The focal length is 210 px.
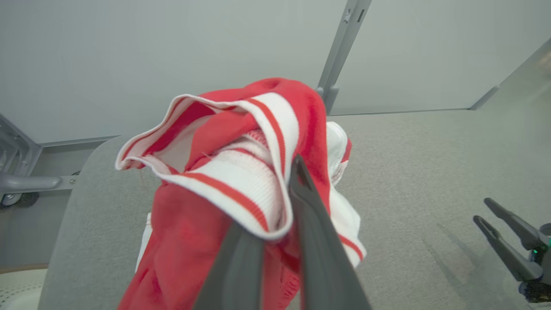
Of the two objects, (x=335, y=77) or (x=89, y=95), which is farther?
(x=335, y=77)

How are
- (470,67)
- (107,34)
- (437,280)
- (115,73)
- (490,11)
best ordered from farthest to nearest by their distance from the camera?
(470,67)
(490,11)
(115,73)
(107,34)
(437,280)

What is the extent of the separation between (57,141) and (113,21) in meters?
0.50

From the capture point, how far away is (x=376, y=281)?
0.960 ft

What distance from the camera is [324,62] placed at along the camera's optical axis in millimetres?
674

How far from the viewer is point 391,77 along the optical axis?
796mm

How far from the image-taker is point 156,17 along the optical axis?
464 millimetres

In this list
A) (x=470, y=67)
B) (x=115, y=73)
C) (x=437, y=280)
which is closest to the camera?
(x=437, y=280)

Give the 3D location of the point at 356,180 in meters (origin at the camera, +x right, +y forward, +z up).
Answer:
(0.150, 0.385, -0.060)

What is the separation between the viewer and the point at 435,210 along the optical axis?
0.37 metres

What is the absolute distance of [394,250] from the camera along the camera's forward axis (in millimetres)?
320

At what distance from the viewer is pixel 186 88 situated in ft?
2.06

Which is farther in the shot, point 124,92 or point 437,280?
point 124,92

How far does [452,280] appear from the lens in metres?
0.31

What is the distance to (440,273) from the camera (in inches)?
12.21

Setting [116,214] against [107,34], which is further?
[107,34]

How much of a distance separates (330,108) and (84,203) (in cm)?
77.4

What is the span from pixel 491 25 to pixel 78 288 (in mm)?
1256

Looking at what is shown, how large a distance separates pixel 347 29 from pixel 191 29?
1.403 ft

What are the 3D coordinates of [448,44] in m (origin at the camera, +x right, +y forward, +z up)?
(0.614, 0.719, 0.369)

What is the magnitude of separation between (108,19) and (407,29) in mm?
806

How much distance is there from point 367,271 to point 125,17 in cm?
67.4

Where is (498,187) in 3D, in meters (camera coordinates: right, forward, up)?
(0.482, 0.431, -0.085)
